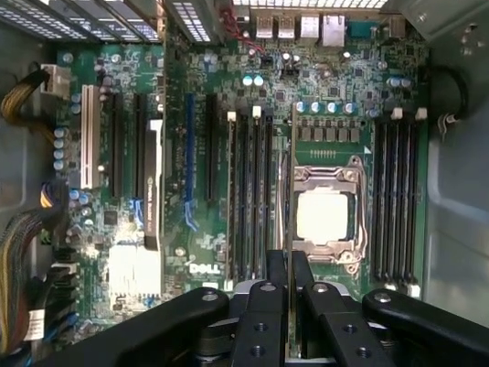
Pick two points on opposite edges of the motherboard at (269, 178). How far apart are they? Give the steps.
Physical size ~ 30.7 cm
Edges: (68, 182), (425, 175)
Size in the image = sqrt((425 - 68)**2 + (182 - 175)**2) = 357 px
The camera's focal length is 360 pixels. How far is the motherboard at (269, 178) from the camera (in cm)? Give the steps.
Distance from the camera = focal length * physical size / size in the image = 360 * 30.7 / 357 = 31.0 cm
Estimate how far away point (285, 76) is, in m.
0.305
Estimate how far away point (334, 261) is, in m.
0.307
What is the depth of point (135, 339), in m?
0.080
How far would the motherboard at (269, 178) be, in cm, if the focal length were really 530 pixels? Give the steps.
Distance from the camera = focal length * physical size / size in the image = 530 * 30.7 / 357 = 45.6 cm
